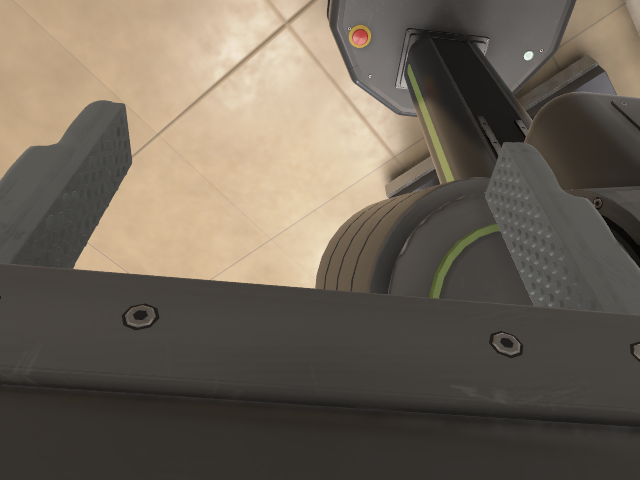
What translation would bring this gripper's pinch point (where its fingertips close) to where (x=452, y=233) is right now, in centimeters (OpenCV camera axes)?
(4.9, 2.4, 3.0)

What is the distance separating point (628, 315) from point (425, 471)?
1.82 inches

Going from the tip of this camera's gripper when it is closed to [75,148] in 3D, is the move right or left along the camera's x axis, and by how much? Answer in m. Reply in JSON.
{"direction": "left", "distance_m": 0.058}

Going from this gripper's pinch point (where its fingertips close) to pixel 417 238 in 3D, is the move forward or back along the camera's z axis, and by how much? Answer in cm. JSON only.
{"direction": "forward", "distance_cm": 3.1}

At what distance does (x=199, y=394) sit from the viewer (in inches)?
2.53

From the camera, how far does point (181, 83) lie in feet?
4.820

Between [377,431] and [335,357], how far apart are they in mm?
12

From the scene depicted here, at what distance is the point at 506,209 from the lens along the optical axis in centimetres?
15.3

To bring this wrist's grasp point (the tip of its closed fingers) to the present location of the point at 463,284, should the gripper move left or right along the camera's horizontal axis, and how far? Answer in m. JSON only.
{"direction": "right", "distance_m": 0.052}

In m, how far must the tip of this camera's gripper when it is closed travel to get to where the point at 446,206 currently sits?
0.062

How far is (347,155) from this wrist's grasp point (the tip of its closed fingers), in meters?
1.463

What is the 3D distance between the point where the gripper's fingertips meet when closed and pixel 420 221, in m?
0.058

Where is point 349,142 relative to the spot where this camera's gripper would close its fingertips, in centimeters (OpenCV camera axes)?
(8.9, -26.3, 141.6)

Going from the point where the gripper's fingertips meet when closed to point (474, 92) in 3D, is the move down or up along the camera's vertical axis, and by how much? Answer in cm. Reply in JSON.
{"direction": "up", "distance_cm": 22.1}

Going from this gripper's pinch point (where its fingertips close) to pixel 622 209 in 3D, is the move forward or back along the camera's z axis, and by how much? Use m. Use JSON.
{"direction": "forward", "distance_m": 0.066}

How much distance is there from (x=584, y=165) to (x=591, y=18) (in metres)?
1.305

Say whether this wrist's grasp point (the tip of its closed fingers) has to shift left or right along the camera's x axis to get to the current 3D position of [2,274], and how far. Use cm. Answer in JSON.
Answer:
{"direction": "left", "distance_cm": 4.3}

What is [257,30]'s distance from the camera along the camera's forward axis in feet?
4.535

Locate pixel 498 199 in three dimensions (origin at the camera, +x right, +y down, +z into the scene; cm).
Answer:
(5.3, -1.2, 15.7)

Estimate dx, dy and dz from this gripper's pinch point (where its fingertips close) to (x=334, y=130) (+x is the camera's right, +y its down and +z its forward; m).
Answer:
(0.044, -0.294, 1.393)
